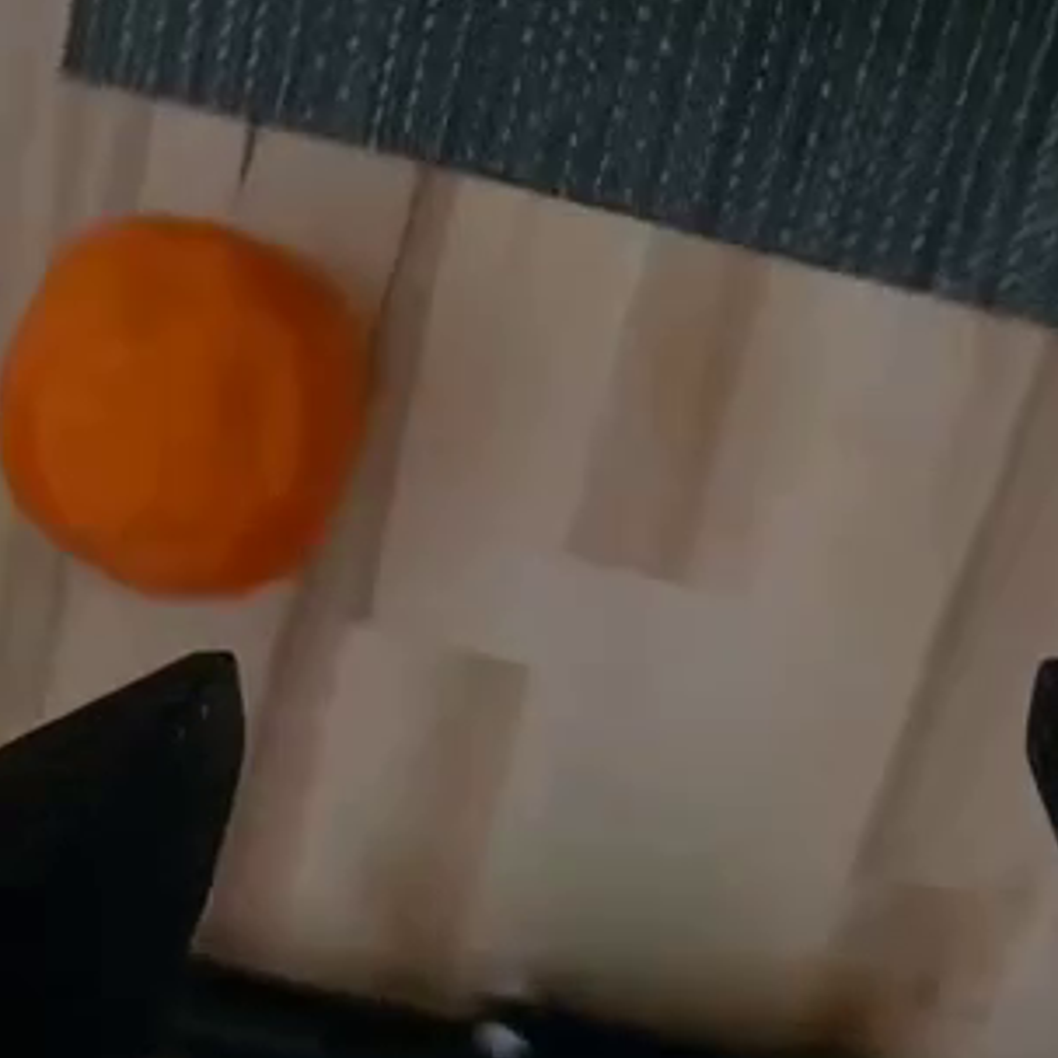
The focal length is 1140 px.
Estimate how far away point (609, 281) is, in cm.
25.2
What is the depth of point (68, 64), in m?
0.244
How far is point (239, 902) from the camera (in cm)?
28.5
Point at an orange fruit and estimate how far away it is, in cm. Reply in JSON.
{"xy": [186, 406], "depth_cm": 19.8}
